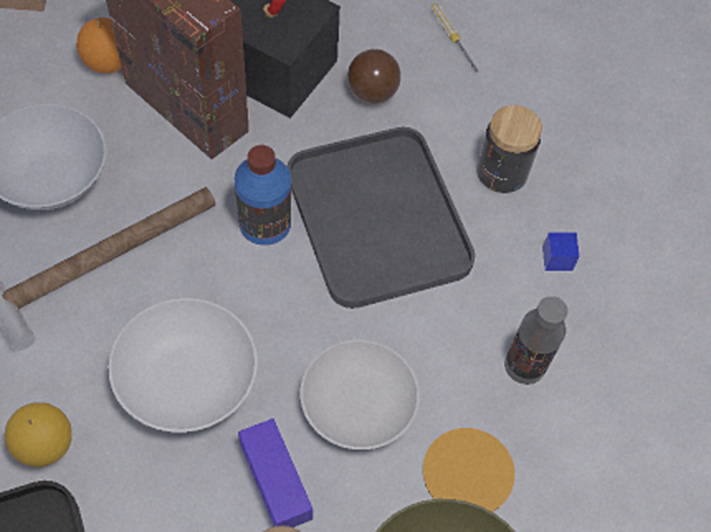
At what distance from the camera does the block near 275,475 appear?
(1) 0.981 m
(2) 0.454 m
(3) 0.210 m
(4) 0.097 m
1
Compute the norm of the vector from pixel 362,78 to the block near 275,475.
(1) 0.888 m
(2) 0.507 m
2
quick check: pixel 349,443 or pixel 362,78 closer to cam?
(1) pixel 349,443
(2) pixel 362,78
1
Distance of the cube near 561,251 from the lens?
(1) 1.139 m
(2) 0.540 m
1
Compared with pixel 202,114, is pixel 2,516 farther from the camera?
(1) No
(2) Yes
1
